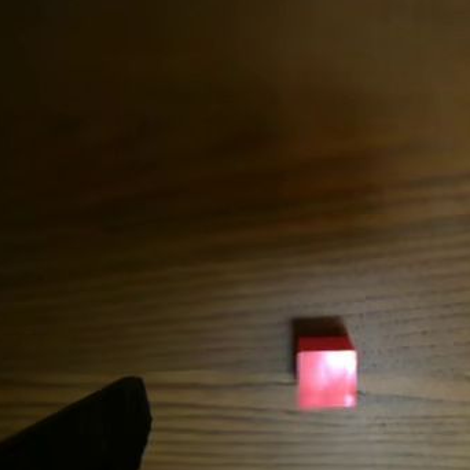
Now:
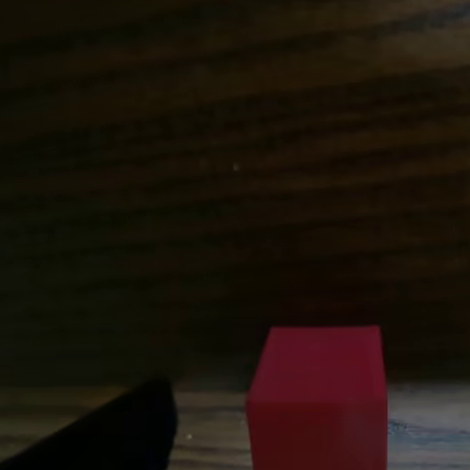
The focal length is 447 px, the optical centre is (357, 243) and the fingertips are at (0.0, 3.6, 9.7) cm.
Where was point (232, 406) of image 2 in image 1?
[275, 381]
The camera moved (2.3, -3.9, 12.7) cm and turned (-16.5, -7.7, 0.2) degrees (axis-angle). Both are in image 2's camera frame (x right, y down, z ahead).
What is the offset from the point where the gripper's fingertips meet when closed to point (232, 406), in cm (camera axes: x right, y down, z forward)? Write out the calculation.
In image 1: (275, 381)
Lens distortion: small
With the camera's turn undone = (275, 381) rotated by (16.5, 7.7, -0.2) degrees = (339, 247)
Shift in y = 247 - 406 = -159 px
Pixels from centre = 247 - 243 = 4 px
Depth = (focal length * move down - pixels from centre * move ahead) / shift = (447 * (-3.9) - 4 * 12.7) / (-159) = (-1743.3 - 50.8) / (-159) = -1794.1 / (-159) = 11.3 cm
Right of the camera = (x - centre x) * depth / focal length = (232 - 357) * 11.3 / 447 = -3.2 cm
Down from the camera = (y - centre y) * depth / focal length = (406 - 243) * 11.3 / 447 = 4.1 cm
From the fingertips = (right, down, depth) - fingertips = (-3.2, 4.1, 11.3) - (0.0, 3.6, 9.7) = (-3.2, 0.5, 1.6) cm
Between the fingers? maybe
